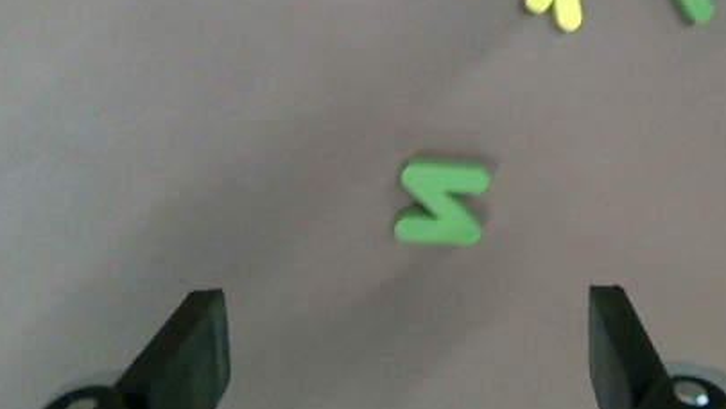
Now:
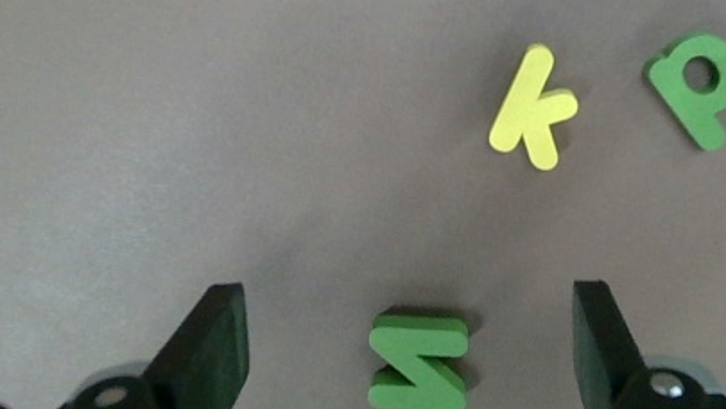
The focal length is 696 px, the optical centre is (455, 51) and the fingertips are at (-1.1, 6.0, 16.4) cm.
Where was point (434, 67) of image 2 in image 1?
out of view
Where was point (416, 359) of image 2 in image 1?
[441, 195]
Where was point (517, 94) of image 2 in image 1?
out of view
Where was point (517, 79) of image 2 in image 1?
out of view
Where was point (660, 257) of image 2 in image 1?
[653, 114]
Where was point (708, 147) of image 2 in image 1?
[699, 21]
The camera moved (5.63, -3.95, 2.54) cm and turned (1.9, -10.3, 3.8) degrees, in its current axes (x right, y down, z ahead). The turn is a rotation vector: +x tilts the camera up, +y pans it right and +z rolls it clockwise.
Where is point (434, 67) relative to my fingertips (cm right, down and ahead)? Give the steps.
Match in image 1: out of view, so can't triangulate
Depth by eye: about 21.3 cm
Right of the camera = (x - centre x) * depth / focal length = (434 - 455) * 21.3 / 696 = -0.6 cm
Down from the camera = (y - centre y) * depth / focal length = (67 - 51) * 21.3 / 696 = 0.5 cm
From the fingertips = (right, down, depth) - fingertips = (-0.6, 0.5, 21.3) - (-1.1, 6.0, 16.4) = (0.5, -5.5, 4.9) cm
Between the fingers? no
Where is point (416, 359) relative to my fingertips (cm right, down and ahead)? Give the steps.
Match in image 1: (441, 195)
Lens distortion: small
With the camera's turn undone = (441, 195) rotated by (-1.9, 10.3, -3.8) degrees = (578, 218)
Disparity in x = 578 - 416 = 162 px
Pixels from centre = 578 - 455 = 123 px
Depth = (focal length * move right - pixels from centre * move ahead) / disparity = (696 * 5.63 - 123 * 2.54) / 162 = (3918.48 - 312.42) / 162 = 3606.06 / 162 = 22.3 cm
Right of the camera = (x - centre x) * depth / focal length = (416 - 455) * 22.3 / 696 = -1.2 cm
Down from the camera = (y - centre y) * depth / focal length = (359 - 51) * 22.3 / 696 = 9.9 cm
From the fingertips = (right, down, depth) - fingertips = (-1.2, 9.9, 22.3) - (-1.1, 6.0, 16.4) = (-0.1, 3.9, 5.9) cm
Between the fingers? no
